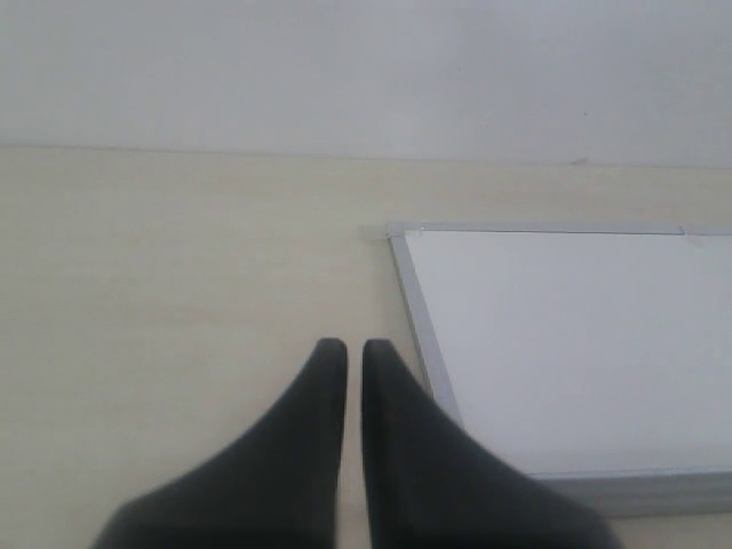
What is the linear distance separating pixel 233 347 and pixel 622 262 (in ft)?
1.10

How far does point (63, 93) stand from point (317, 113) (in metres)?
0.27

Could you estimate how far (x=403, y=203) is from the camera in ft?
1.93

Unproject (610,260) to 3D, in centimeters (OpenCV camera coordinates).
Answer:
(21.6, 1.0, 49.6)

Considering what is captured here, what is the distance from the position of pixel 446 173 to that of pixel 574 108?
0.17 meters

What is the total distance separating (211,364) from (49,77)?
417 mm

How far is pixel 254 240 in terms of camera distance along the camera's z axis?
1.645ft

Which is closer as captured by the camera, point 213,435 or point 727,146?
point 213,435

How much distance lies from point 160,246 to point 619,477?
38.0cm

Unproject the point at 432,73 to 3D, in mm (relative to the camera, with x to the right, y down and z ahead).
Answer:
(77, -197, 633)

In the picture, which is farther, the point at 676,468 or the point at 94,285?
the point at 94,285

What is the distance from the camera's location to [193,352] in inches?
15.14

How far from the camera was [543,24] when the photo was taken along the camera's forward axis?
1.995 feet

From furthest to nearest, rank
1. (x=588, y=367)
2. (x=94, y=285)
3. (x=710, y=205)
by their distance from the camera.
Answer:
(x=710, y=205)
(x=94, y=285)
(x=588, y=367)

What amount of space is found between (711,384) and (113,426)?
1.243ft

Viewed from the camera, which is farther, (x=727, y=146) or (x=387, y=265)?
(x=727, y=146)

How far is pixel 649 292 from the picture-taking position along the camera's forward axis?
45.7cm

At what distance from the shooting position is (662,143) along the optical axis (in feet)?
2.32

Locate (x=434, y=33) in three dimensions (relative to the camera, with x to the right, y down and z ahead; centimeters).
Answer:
(7.5, -23.1, 60.6)

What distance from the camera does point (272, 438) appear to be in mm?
77

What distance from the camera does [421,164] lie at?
26.77 inches

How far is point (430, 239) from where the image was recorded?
0.51m

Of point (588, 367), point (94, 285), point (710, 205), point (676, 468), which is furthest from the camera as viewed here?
point (710, 205)
